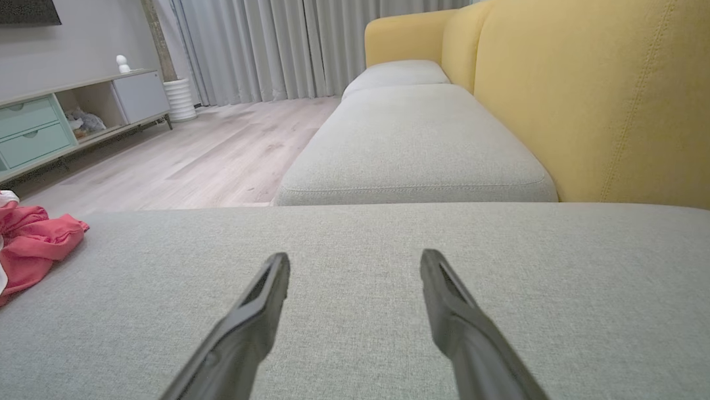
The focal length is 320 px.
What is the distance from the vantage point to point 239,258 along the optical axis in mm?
363

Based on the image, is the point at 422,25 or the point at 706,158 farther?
the point at 422,25

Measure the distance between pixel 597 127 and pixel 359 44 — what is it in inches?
133.26

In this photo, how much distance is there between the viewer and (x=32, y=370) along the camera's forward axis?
250 mm

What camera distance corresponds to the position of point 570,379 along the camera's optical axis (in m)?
0.206

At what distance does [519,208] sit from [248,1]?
3911mm

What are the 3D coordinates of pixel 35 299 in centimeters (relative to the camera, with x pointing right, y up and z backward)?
(-35.7, -10.9, -33.5)

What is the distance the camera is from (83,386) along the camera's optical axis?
232mm

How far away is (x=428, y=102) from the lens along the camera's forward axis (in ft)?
3.723

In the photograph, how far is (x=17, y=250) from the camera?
359 mm

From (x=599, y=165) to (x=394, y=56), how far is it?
2.551m

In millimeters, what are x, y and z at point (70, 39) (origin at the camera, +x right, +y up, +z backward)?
(-2094, 1186, -2408)

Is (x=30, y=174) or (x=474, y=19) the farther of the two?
(x=30, y=174)

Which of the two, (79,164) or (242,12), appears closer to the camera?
(79,164)

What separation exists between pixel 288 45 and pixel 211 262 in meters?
3.750

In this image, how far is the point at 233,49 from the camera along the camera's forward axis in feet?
12.225

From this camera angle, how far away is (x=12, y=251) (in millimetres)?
357
